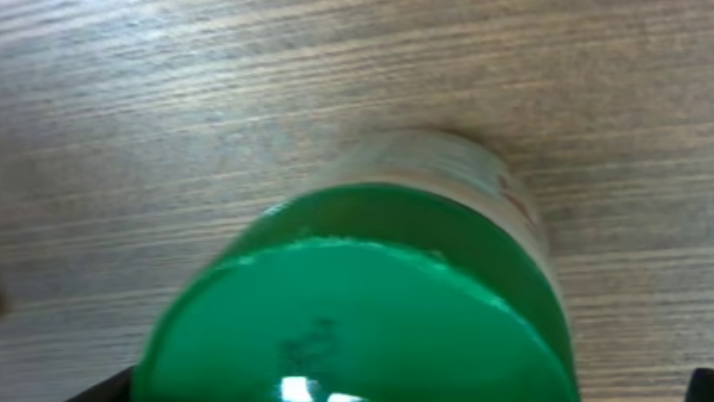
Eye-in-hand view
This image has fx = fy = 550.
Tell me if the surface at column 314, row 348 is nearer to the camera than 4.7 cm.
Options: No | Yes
No
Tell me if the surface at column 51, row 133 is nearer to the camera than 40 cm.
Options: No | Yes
Yes
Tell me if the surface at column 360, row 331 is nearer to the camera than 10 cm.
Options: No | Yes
Yes
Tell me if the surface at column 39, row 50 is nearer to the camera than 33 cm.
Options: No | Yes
Yes
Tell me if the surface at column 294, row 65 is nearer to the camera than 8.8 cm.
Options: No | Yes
No
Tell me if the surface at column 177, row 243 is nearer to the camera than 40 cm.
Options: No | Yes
Yes
